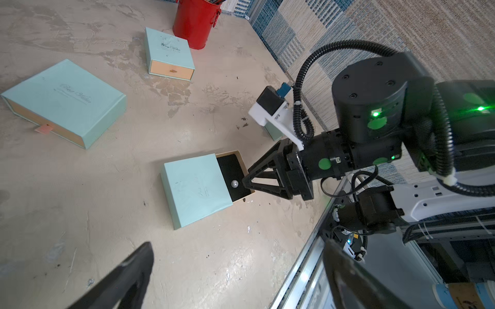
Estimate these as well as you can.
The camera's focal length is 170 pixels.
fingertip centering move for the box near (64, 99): 22.5 centimeters left / 4.2 centimeters up.
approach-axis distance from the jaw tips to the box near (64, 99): 16.4 centimeters.
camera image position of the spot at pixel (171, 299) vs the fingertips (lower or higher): Lower.
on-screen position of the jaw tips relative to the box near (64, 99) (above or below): Below.
